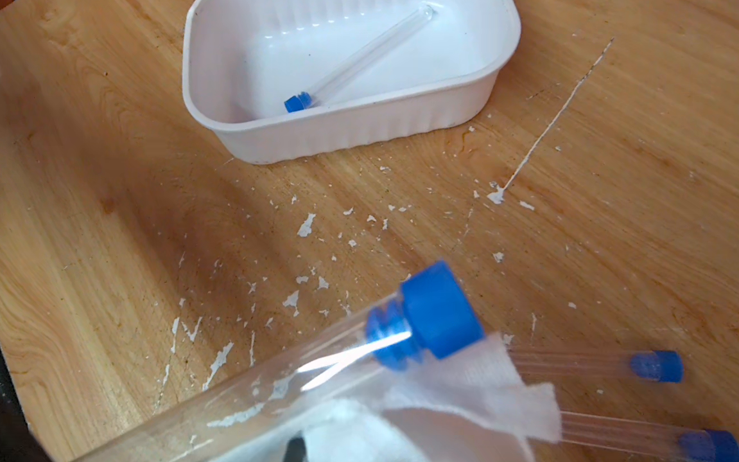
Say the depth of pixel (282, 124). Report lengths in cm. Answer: 29.3 cm
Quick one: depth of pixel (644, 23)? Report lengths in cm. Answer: 38.6 cm
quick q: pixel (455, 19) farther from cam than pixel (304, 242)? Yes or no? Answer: yes
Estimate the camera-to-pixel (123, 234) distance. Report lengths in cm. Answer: 33.1 cm
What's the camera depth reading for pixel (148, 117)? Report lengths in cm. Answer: 38.0 cm
